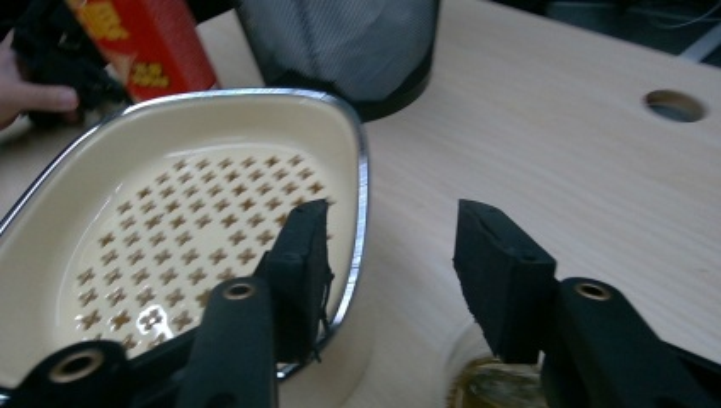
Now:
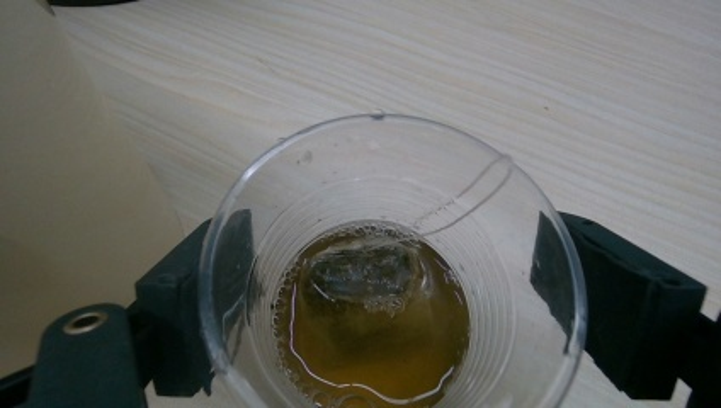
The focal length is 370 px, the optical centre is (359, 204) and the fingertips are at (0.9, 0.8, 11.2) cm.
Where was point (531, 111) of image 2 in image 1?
[684, 270]
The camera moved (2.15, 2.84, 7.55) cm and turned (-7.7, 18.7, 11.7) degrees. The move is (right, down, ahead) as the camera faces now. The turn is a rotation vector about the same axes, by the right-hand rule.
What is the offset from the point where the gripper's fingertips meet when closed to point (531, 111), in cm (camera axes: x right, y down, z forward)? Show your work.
Same point in image 1: (684, 270)
Lens distortion: small
Corrected for the turn = (684, 270) rotated by (7.7, -18.7, -11.7) degrees = (513, 169)
Shift in y = 169 - 111 = 58 px
Pixels from centre = 169 - 204 = -35 px
Depth = (focal length × move down - pixels from centre × move ahead) / shift = (370 × 2.84 - (-35) × 7.55) / 58 = (1050.8 - (-264.25)) / 58 = 1315.05 / 58 = 22.7 cm
Right of the camera ≈ 10.6 cm
Down from the camera ≈ -5.8 cm
From the fingertips = (right, down, depth) - fingertips = (10.6, -5.8, 22.7) - (0.9, 0.8, 11.2) = (9.7, -6.6, 11.5) cm
Would the fingertips close on that exact spot? no
